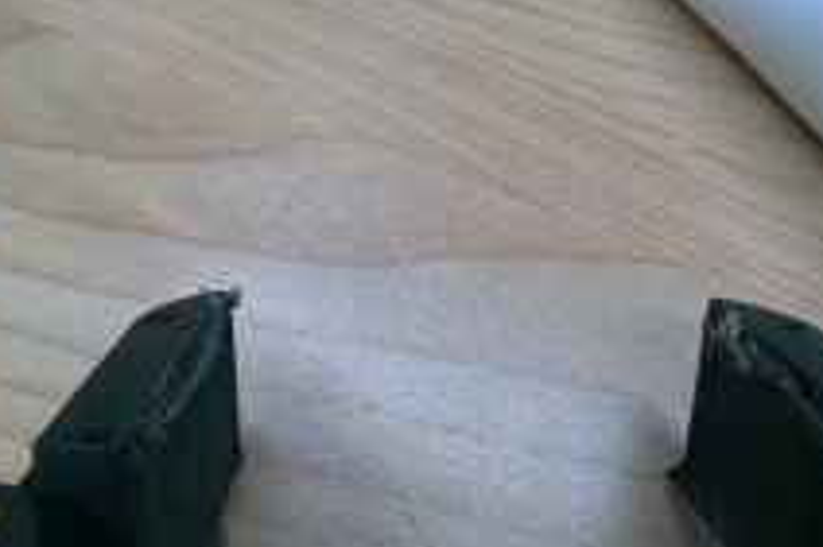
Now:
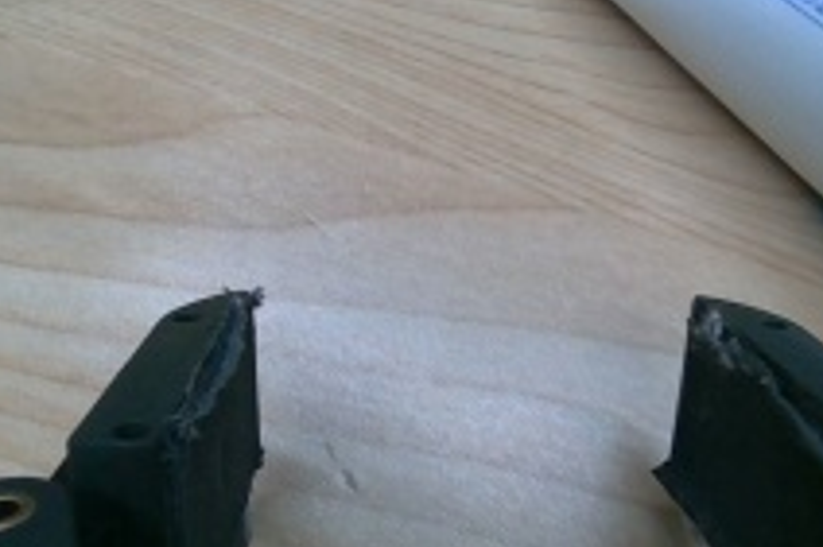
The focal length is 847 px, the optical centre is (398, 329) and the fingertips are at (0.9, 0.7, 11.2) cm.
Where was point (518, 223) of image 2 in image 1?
[618, 276]
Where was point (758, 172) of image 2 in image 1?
out of view
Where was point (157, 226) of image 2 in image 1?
[226, 253]
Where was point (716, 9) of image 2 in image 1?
out of view
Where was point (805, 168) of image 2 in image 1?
out of view
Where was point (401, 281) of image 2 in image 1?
[491, 333]
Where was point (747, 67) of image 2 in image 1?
out of view
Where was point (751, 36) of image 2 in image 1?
out of view
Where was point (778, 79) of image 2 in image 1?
out of view
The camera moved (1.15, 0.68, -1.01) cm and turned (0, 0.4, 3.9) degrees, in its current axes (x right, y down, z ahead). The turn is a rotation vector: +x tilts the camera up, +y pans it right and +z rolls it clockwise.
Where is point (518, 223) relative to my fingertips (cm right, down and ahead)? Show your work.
Match in image 1: (618, 276)
Lens distortion: small
Corrected for the turn = (618, 276) rotated by (0, -0.4, -3.9) degrees = (608, 261)
Parallax in x = 608 - 518 = 90 px
Pixels from centre = 608 - 398 = 210 px
Depth = (focal length * move right - pixels from centre * move ahead) / parallax = (847 * 1.15 - 210 * (-1.01)) / 90 = (974.05 - (-212.1)) / 90 = 1186.15 / 90 = 13.2 cm
Right of the camera = (x - centre x) * depth / focal length = (518 - 398) * 13.2 / 847 = 1.9 cm
Down from the camera = (y - centre y) * depth / focal length = (223 - 329) * 13.2 / 847 = -1.7 cm
From the fingertips = (right, down, depth) - fingertips = (1.9, -1.7, 13.2) - (0.9, 0.7, 11.2) = (1.0, -2.4, 2.0) cm
Would the fingertips close on that exact spot? no
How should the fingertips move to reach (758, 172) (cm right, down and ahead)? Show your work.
Match in image 1: out of view, so can't triangulate
Estimated depth ~ 13.5 cm
Right of the camera = (x - centre x) * depth / focal length = (758 - 398) * 13.5 / 847 = 5.7 cm
Down from the camera = (y - centre y) * depth / focal length = (172 - 329) * 13.5 / 847 = -2.5 cm
From the fingertips = (right, down, depth) - fingertips = (5.7, -2.5, 13.5) - (0.9, 0.7, 11.2) = (4.8, -3.2, 2.3) cm
Would the fingertips close on that exact spot? no
